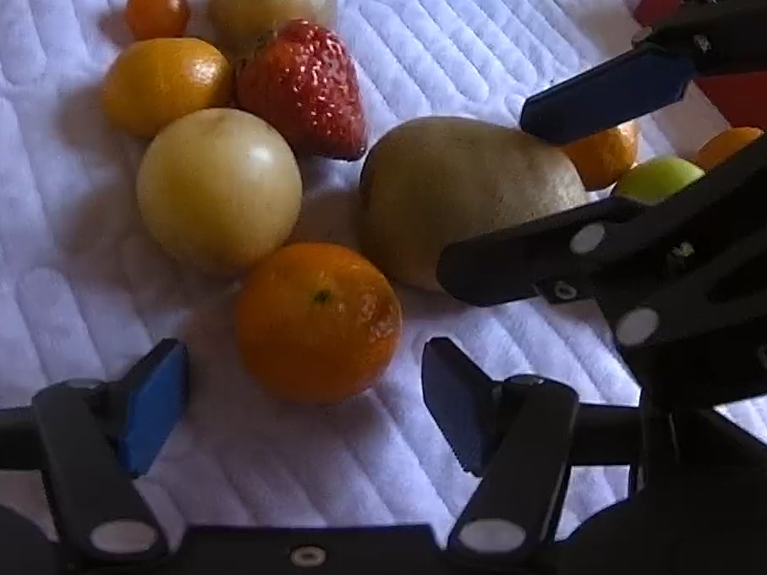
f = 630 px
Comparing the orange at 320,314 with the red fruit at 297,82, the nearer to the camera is the orange.
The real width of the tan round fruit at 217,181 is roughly 4 centimetres.
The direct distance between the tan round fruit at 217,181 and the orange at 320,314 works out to 4 centimetres.
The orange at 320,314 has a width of 4 centimetres.
